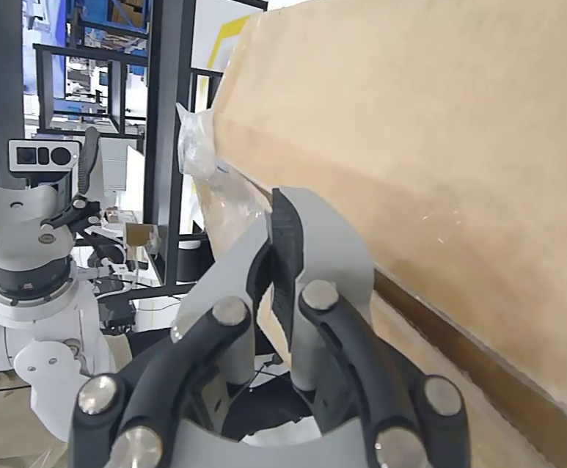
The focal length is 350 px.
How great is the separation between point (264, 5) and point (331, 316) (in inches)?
47.59

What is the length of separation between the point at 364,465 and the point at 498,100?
4.47 inches

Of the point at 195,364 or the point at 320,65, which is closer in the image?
the point at 195,364

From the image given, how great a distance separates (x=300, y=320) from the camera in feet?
0.278

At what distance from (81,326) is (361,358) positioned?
1.260 feet

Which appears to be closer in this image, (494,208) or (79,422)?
(79,422)

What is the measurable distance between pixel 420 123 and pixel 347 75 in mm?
59

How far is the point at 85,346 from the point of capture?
385mm

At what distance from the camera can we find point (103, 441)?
0.065 meters

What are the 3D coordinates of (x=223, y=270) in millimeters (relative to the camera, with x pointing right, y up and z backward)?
(-18, -12, -100)

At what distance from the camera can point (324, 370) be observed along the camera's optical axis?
8.6cm

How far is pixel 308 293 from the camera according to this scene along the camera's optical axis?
0.083m

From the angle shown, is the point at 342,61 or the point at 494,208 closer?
the point at 494,208

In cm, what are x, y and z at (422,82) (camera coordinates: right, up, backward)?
(5.5, 5.9, -14.0)

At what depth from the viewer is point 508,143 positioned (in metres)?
0.111

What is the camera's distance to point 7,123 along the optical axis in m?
0.659

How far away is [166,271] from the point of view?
836 mm
